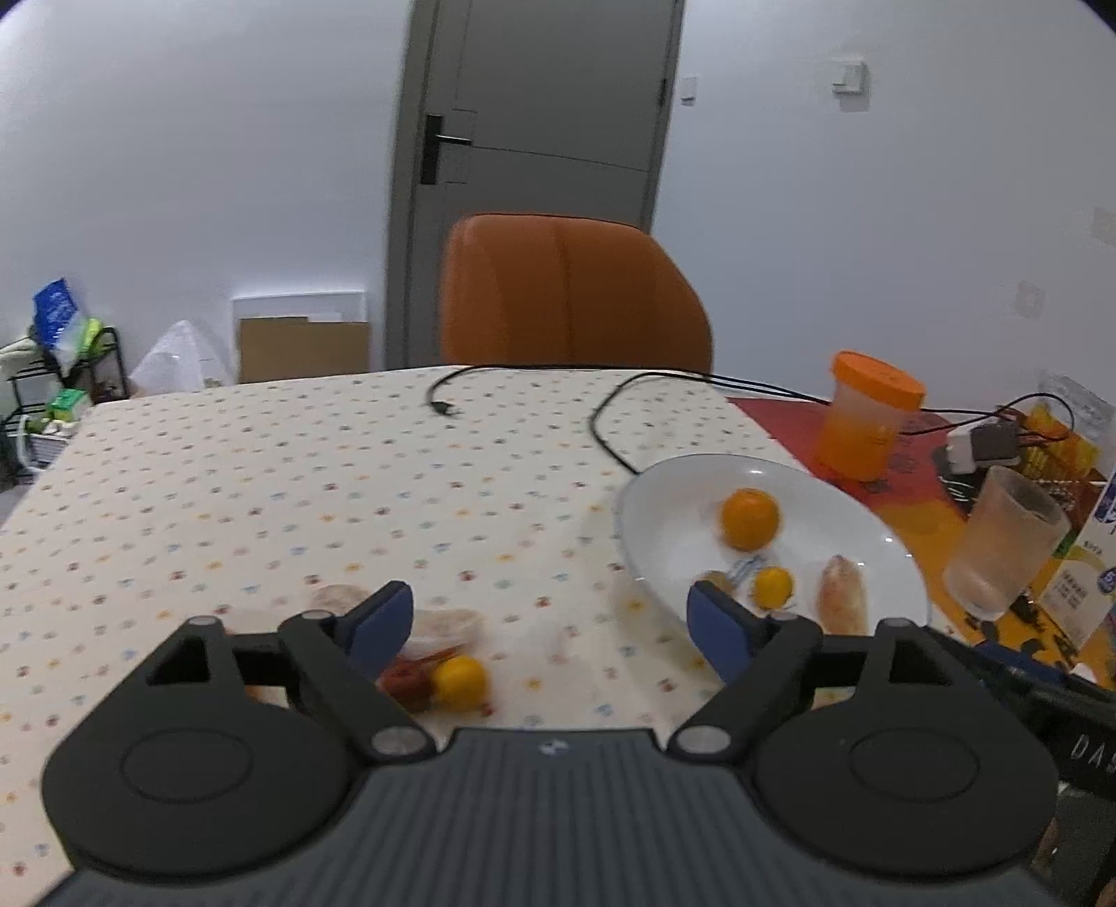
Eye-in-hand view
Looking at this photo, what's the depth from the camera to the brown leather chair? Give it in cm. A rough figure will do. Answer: 64 cm
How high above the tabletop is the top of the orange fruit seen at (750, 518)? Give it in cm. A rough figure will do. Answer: 4 cm
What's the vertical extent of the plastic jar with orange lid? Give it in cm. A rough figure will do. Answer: 10 cm
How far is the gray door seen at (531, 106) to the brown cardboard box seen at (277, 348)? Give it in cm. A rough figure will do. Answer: 112 cm
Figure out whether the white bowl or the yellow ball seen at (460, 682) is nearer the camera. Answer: The yellow ball
